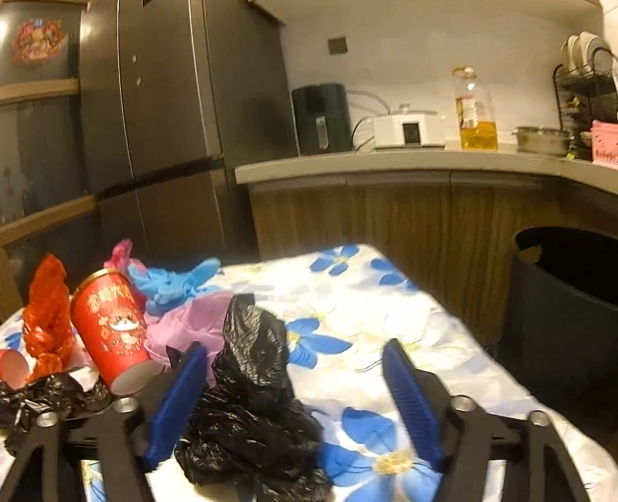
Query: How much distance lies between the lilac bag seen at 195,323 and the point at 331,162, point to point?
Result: 26.5 in
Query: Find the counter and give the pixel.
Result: 421,160
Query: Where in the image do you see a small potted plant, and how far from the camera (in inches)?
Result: No small potted plant in view
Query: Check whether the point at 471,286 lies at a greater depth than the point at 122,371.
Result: Yes
